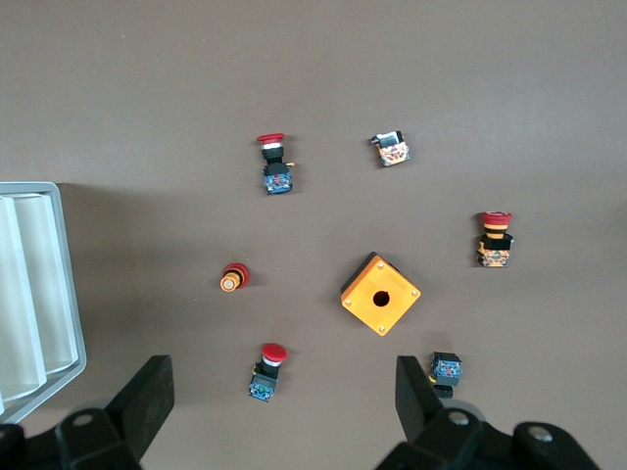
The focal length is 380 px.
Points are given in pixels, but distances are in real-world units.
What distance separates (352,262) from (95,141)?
1.305ft

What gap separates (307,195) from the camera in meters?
0.531

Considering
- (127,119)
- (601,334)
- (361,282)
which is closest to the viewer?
(361,282)

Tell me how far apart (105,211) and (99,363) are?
236mm

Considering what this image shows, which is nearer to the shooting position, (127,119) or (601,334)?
(127,119)

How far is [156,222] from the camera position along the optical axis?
541 millimetres

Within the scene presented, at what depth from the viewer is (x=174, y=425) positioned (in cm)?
59.3

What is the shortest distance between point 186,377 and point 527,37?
67.8cm

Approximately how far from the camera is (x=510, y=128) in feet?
1.678

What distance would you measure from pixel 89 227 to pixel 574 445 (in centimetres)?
60.1

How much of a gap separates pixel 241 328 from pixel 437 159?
0.371 metres

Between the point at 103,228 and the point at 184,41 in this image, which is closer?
the point at 184,41

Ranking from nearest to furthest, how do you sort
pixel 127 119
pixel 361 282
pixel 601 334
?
pixel 361 282 < pixel 127 119 < pixel 601 334

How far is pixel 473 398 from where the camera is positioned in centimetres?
57.6

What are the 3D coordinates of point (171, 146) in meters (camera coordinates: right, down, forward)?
(-0.200, -0.129, 0.524)

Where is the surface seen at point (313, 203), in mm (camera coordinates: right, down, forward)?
(-5, -50, 533)

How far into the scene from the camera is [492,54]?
19.55 inches

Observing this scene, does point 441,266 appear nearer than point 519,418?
Yes

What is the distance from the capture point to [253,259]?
54.7 centimetres

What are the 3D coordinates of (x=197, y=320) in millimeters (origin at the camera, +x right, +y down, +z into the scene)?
(-177, 121, 564)

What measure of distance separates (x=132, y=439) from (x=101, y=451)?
0.034 m

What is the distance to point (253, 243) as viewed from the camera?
0.543 meters

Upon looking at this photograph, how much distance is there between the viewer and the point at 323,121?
514 mm
